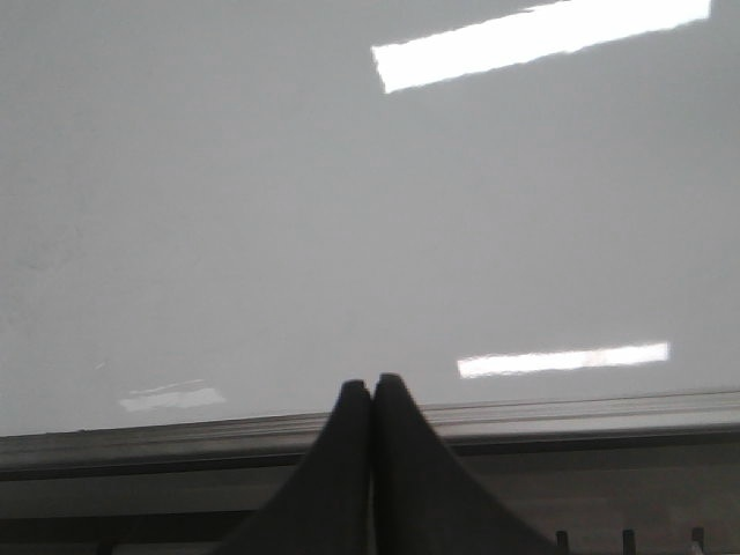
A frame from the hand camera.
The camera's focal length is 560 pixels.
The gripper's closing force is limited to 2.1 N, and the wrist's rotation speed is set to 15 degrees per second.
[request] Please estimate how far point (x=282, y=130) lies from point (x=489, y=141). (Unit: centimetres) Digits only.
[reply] 13.3
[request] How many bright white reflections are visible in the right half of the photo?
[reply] Two
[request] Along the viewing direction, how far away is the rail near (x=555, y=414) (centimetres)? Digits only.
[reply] 29.6
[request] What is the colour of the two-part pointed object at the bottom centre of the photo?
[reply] Black
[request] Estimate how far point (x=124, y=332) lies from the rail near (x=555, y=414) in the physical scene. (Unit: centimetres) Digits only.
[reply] 26.8
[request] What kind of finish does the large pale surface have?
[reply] Smooth and glossy, with reflections
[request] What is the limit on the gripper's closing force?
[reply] 2.1 N
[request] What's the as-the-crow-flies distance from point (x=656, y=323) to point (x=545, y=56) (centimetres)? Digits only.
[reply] 16.3
